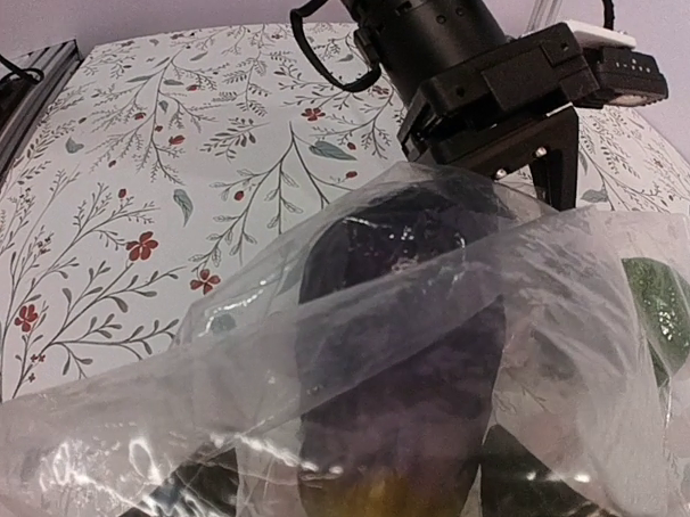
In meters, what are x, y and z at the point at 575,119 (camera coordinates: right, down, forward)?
(0.094, -0.057, 0.133)

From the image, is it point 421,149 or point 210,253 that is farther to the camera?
point 210,253

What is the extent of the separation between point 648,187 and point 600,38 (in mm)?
236

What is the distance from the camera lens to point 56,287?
0.550 feet

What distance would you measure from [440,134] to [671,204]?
304 mm

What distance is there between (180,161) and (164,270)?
3.55 inches

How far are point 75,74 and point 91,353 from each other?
13.38 inches

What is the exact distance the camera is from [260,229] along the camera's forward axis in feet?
0.679

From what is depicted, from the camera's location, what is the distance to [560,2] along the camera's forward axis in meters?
0.478

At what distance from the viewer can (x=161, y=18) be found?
1.314ft

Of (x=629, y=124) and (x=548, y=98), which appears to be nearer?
(x=548, y=98)

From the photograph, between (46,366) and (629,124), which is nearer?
(46,366)

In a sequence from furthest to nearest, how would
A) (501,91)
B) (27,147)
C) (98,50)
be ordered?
(98,50) > (27,147) > (501,91)

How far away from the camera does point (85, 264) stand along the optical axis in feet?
0.588

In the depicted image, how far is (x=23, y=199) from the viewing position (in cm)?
20.3

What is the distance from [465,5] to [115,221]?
0.696 ft

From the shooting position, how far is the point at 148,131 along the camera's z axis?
10.06 inches

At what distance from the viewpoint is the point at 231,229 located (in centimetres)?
20.5

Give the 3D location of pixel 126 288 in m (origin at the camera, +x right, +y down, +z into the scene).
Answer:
(-0.110, 0.016, 0.174)

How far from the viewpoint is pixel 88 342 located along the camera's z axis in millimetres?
154

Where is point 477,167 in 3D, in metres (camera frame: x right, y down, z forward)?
(0.051, -0.035, 0.140)

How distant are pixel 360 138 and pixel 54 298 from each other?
0.728 ft

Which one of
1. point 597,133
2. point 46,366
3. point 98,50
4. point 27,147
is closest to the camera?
point 46,366
